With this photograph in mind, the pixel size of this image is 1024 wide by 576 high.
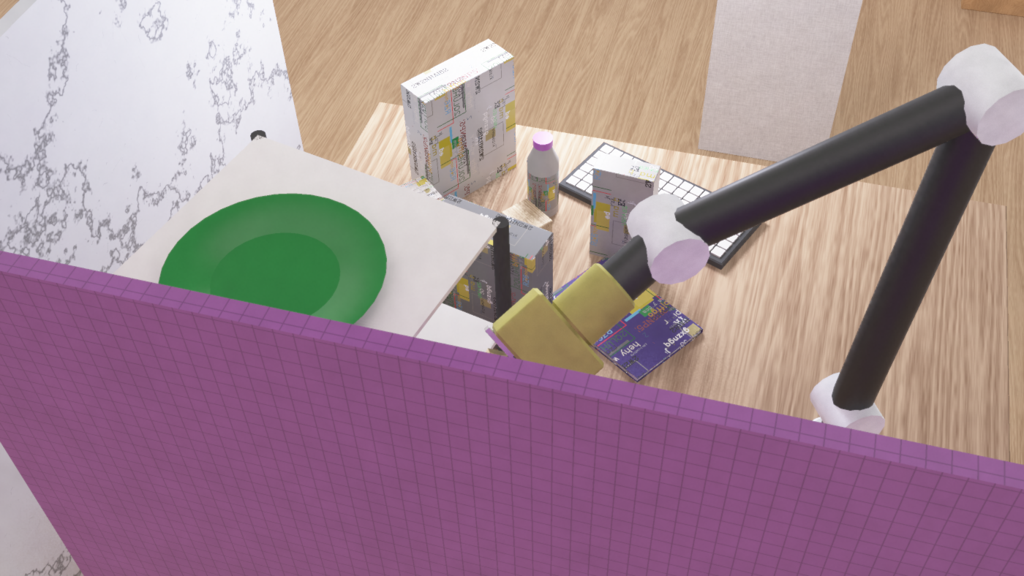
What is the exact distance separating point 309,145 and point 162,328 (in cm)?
228.2

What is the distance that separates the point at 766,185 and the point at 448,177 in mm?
737

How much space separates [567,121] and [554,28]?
453 mm

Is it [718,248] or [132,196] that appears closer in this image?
[132,196]

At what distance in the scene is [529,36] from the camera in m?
3.436

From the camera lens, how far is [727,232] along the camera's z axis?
112.2cm

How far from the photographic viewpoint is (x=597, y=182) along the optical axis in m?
1.594

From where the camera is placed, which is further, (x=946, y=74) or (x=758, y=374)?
(x=758, y=374)

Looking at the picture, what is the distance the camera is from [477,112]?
1700 millimetres

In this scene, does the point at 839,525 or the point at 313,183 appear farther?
the point at 313,183

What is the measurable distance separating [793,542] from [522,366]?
253mm

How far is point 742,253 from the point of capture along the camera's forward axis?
170.0 centimetres

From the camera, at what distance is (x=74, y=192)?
1.446 meters

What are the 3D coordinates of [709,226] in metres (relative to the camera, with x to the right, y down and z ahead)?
(0.196, -0.061, 1.119)

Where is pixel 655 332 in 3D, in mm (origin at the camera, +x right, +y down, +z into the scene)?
(203, 62, 1587)

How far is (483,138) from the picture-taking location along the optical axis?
5.721 ft

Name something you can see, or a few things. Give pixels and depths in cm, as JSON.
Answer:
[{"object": "bottle", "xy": [543, 174], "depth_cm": 169.3}, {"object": "box", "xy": [617, 199], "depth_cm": 160.4}]

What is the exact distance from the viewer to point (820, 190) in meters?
1.082
